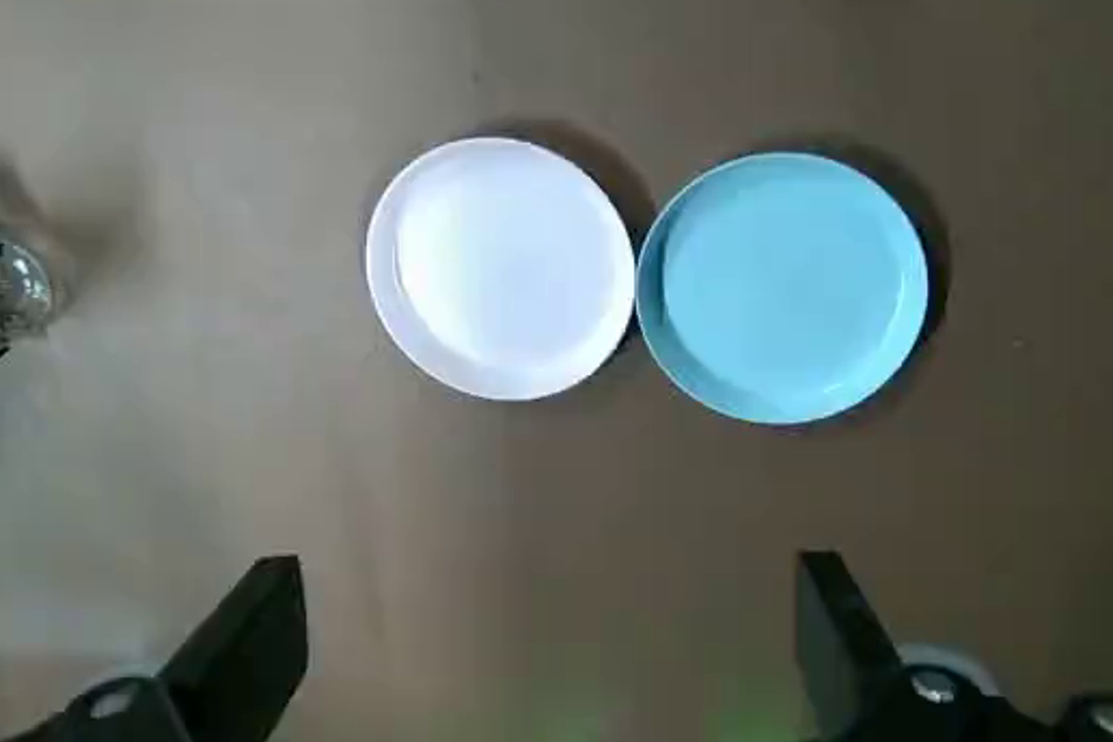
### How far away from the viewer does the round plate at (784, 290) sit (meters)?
~0.55 meters

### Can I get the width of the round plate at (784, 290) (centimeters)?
~18 centimeters

